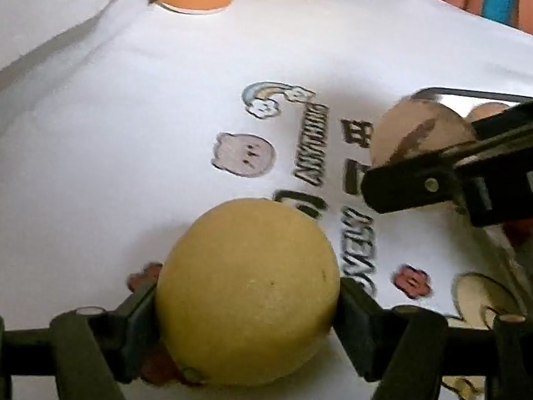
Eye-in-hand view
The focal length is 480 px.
Tell me how wide the yellow lemon at (249,289) is. I need it in inches. Just the number.
Answer: 2.0
What's the z-distance of the yellow lemon at (249,289) from the camera (inches)? Just the number.
Answer: 4.7
